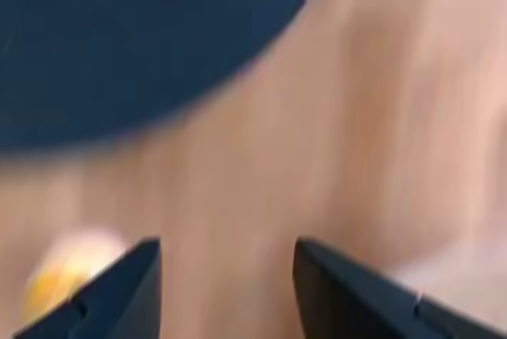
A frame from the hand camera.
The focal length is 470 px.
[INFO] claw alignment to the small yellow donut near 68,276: left 7 cm and down 7 cm
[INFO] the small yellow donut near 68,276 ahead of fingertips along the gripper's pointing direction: 11 cm
